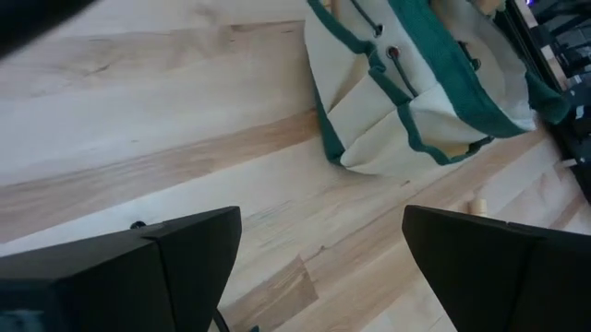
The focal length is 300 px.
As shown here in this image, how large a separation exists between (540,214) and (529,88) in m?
0.315

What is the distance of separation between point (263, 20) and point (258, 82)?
7.5cm

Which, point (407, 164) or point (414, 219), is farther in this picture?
point (407, 164)

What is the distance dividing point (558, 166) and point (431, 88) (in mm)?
472

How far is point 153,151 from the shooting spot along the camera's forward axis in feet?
0.743

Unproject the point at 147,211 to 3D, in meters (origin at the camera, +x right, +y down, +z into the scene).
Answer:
(-0.108, 0.031, 0.213)

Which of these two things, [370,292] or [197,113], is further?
[370,292]

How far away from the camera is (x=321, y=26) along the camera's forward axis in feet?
0.791

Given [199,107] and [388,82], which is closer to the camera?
[388,82]

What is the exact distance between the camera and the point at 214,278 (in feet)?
0.293

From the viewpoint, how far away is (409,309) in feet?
0.950

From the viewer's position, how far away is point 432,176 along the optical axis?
0.358 m

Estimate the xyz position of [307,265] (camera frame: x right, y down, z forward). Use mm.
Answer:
(9, 82, 256)

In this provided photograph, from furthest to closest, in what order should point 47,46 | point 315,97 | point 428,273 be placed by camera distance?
point 315,97
point 47,46
point 428,273

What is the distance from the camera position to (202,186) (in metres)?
0.236

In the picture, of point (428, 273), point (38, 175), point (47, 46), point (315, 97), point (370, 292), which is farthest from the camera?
point (315, 97)

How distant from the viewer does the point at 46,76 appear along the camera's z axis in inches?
8.20

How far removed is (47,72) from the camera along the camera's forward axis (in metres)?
0.209

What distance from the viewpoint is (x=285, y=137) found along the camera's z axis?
282mm

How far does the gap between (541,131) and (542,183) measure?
0.110 m

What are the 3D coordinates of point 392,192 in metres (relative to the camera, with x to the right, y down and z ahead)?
(0.103, 0.025, 0.322)

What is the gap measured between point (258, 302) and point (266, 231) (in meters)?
0.054

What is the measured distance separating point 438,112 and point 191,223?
18.0cm
